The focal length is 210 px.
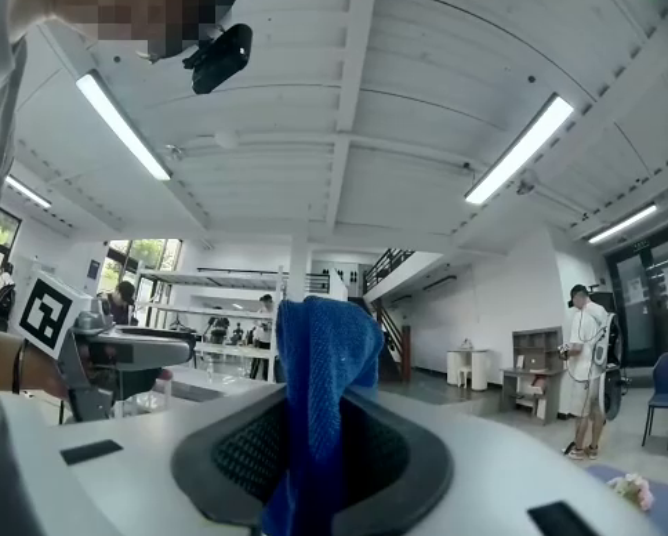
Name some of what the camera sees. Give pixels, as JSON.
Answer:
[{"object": "cloth", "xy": [318, 394]}]

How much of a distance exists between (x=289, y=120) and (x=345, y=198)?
1.189 m

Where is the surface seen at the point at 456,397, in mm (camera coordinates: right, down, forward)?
(2037, 2064, 2820)

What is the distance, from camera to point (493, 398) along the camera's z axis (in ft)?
8.251

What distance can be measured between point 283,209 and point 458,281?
4.288 m

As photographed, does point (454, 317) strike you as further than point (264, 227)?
Yes

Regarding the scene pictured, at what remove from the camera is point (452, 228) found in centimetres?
307.6

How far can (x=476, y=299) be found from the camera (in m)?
4.022

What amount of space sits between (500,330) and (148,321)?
391.53 inches

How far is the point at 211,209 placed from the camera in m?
2.762

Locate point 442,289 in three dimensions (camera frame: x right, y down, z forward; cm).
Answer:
(292.4, 54.2, 532.9)

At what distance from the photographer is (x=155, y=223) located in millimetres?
3007

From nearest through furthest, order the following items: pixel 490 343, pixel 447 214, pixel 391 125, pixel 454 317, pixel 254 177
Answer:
1. pixel 391 125
2. pixel 254 177
3. pixel 447 214
4. pixel 490 343
5. pixel 454 317

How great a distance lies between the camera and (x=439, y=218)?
9.417 feet

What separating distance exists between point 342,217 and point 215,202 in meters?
1.810

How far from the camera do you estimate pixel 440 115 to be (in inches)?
56.28

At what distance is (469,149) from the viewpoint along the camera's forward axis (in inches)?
66.87

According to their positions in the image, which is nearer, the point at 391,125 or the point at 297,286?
the point at 391,125
